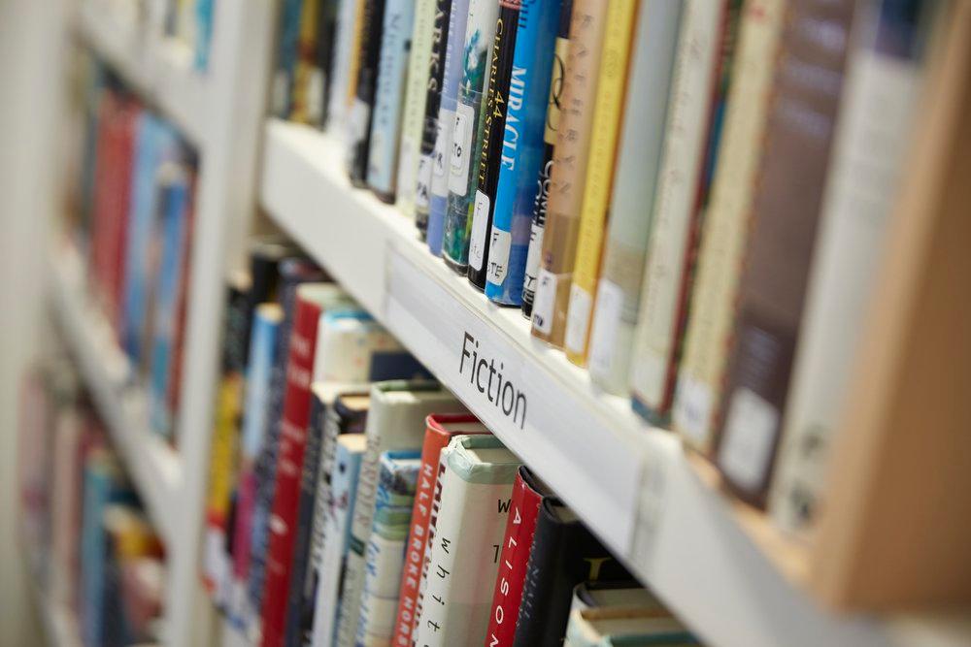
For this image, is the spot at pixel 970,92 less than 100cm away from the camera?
Yes.
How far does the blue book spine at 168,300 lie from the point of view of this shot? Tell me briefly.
Around 128.8cm.
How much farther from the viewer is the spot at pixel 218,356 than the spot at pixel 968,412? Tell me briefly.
By about 46.2cm.
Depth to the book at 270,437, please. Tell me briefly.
Approximately 108.5cm.
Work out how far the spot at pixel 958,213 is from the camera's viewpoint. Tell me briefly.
Approximately 69.0cm.
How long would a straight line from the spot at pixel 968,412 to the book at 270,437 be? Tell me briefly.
approx 50.0cm
